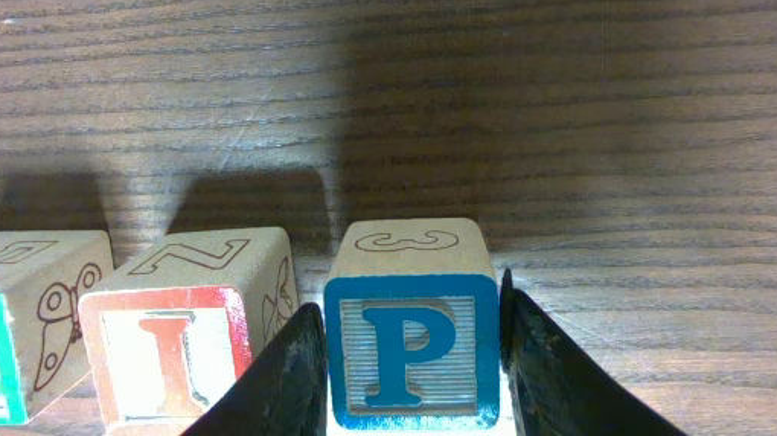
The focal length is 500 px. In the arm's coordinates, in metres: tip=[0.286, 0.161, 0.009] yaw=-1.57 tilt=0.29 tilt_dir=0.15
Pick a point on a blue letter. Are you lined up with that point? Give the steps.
Blue letter: at (386, 319)
Where the gripper would land: (399, 341)
Offset right in the image ≈ -0.001 m
Offset up in the image ≈ 0.010 m
Image right, in the arm's axes = (cos(yaw), sin(yaw)) = (cos(-1.57), sin(-1.57)) = (0.001, -1.000)
Image up, in the arm's axes = (-sin(yaw), cos(yaw)) = (1.000, 0.001)
Move = offset right × image right + offset up × image up = -0.001 × (0.001, -1.000) + 0.010 × (1.000, 0.001) = (0.010, 0.001) m
Target = tip + move = (0.286, 0.161) + (0.010, 0.001) = (0.296, 0.162) m
Length of the move = √(0.010² + 0.001²) = 0.010 m
Lined up (within 0.02 m)? 0.010 < 0.02, so yes
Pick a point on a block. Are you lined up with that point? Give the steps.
Block: at (410, 291)
Where the gripper would land: (399, 341)
Offset right in the image ≈ 0.003 m
Offset up in the image ≈ 0.015 m
Image right, in the arm's axes = (cos(yaw), sin(yaw)) = (cos(-1.57), sin(-1.57)) = (0.001, -1.000)
Image up, in the arm's axes = (-sin(yaw), cos(yaw)) = (1.000, 0.001)
Move = offset right × image right + offset up × image up = 0.003 × (0.001, -1.000) + 0.015 × (1.000, 0.001) = (0.015, -0.003) m
Target = tip + move = (0.286, 0.161) + (0.015, -0.003) = (0.301, 0.158) m
Length of the move = √(0.015² + (-0.003)²) = 0.015 m
Lined up (within 0.02 m)? 0.015 < 0.02, so yes
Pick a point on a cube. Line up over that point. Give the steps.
Cube: at (194, 305)
Where the gripper would land: (399, 341)
Offset right in the image ≈ -0.035 m
Offset up in the image ≈ 0.011 m
Image right, in the arm's axes = (cos(yaw), sin(yaw)) = (cos(-1.57), sin(-1.57)) = (0.001, -1.000)
Image up, in the arm's axes = (-sin(yaw), cos(yaw)) = (1.000, 0.001)
Move = offset right × image right + offset up × image up = -0.035 × (0.001, -1.000) + 0.011 × (1.000, 0.001) = (0.011, 0.035) m
Target = tip + move = (0.286, 0.161) + (0.011, 0.035) = (0.297, 0.196) m
Length of the move = √(0.011² + 0.035²) = 0.037 m
Already lined up (within 0.02 m)? 0.037 ≥ 0.02, so no
